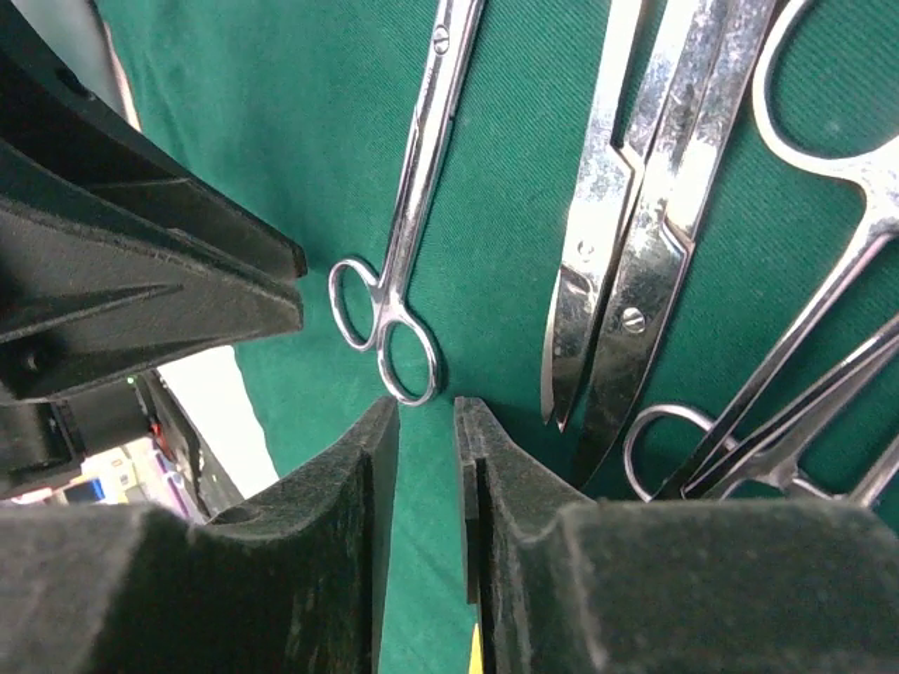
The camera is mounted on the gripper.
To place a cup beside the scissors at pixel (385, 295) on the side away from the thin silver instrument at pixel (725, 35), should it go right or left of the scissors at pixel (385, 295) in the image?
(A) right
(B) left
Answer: B
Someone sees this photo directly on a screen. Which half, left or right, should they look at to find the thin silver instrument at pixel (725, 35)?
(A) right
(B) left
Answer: A
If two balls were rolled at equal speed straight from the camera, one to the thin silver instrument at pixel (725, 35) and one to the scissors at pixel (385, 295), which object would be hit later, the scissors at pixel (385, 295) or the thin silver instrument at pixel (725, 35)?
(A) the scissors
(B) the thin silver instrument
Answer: A
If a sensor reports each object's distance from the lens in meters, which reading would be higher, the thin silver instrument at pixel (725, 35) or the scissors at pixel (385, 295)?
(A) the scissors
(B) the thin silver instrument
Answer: A
